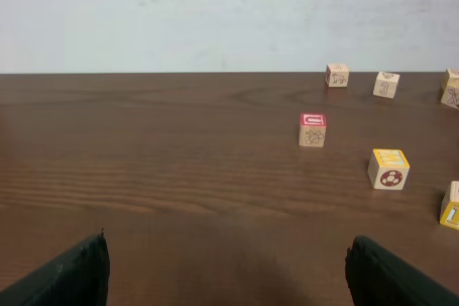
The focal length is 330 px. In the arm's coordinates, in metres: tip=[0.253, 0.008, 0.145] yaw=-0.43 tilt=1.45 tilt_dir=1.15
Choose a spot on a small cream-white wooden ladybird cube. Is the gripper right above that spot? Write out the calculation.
Small cream-white wooden ladybird cube: at (388, 170)
Spot straight below the gripper: below the picture
Error right in the picture ≈ 0.156 m
Error up in the picture ≈ 0.194 m
Picture right, in the arm's axes = (cos(yaw), sin(yaw)) = (cos(-0.43), sin(-0.43)) = (0.909, -0.417)
Picture up, in the arm's axes = (-sin(yaw), cos(yaw)) = (0.417, 0.909)
Move = error right × picture right + error up × picture up = 0.156 × (0.909, -0.417) + 0.194 × (0.417, 0.909) = (0.223, 0.111) m
Target = tip + move = (0.253, 0.008) + (0.223, 0.111) = (0.476, 0.119) m
Distance to move = √(0.223² + 0.111²) = 0.249 m
Lined up (within 0.02 m)? 0.249 ≥ 0.02, so no
